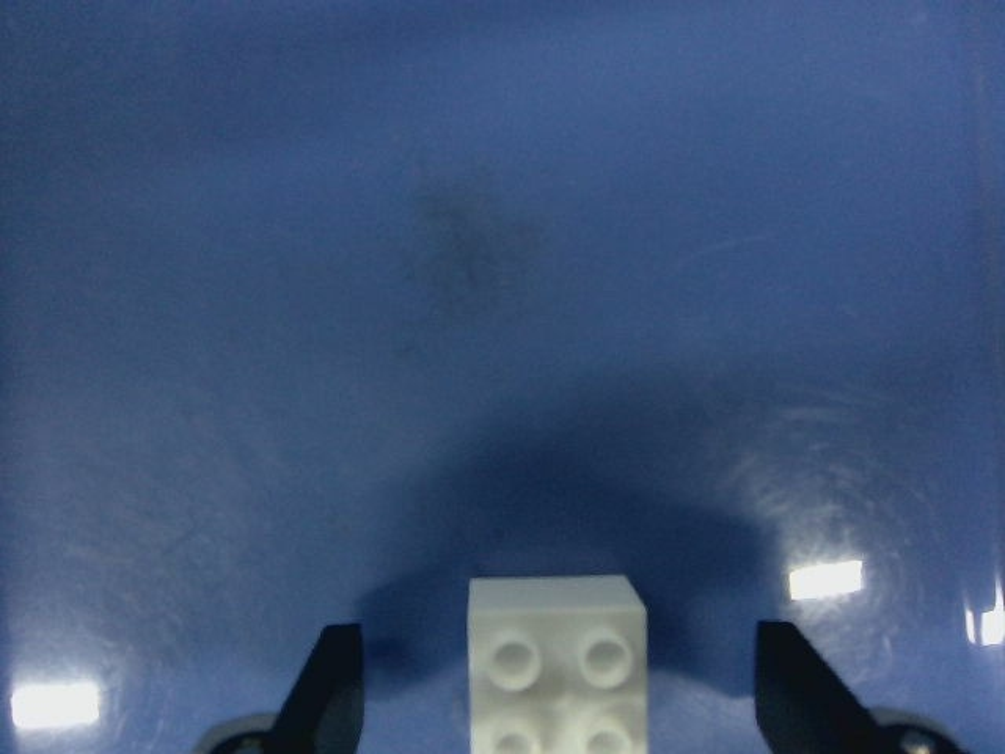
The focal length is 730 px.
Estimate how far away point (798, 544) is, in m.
0.15
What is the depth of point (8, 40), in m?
0.14
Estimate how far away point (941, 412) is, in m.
0.15
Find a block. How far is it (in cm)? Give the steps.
Pixel: (556, 644)
Edge pixels: (468, 665), (646, 665)
Size in the image = 646 - 468 = 178 px
Actual size: about 3.2 cm
Depth = focal length * actual size / size in the image = 730 * 3.2 / 178 = 13.1 cm
